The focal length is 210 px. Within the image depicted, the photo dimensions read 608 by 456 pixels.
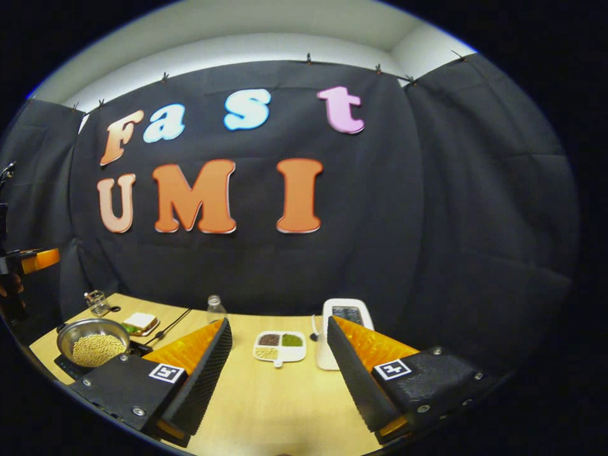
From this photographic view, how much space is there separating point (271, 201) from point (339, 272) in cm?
37.6

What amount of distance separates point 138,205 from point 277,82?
76.2cm

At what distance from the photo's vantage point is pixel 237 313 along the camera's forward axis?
0.749m

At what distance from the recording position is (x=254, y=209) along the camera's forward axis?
63.1 centimetres

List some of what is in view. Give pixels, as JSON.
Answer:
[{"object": "dark induction cooktop", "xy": [64, 365]}, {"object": "worktop", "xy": [275, 405]}, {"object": "pot", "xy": [92, 342]}]

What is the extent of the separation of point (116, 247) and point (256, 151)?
80.6 centimetres

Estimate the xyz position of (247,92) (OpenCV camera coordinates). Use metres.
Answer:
(-0.177, -0.548, 0.540)

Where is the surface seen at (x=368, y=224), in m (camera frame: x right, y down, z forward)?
(0.228, -0.015, 0.687)

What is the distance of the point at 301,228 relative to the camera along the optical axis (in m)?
0.670

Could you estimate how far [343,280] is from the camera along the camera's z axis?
0.734 metres

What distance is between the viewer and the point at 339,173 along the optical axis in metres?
0.628

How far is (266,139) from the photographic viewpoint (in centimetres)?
57.8

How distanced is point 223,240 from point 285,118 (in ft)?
1.698

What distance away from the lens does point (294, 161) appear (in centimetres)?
60.8

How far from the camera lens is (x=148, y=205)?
59.3 centimetres
